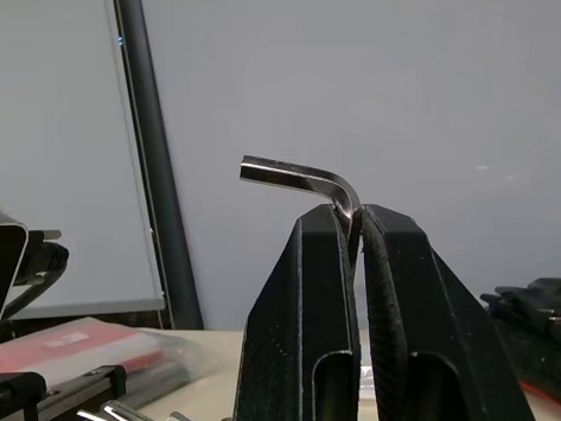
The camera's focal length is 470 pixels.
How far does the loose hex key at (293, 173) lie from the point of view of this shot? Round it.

About 4 inches.

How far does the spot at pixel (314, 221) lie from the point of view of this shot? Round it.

About 3 inches.

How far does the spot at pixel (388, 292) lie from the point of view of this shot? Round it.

About 3 inches.

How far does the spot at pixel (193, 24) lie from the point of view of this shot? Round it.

About 32 inches.

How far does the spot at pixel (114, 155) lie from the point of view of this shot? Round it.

About 34 inches.

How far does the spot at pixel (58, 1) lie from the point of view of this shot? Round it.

About 33 inches.

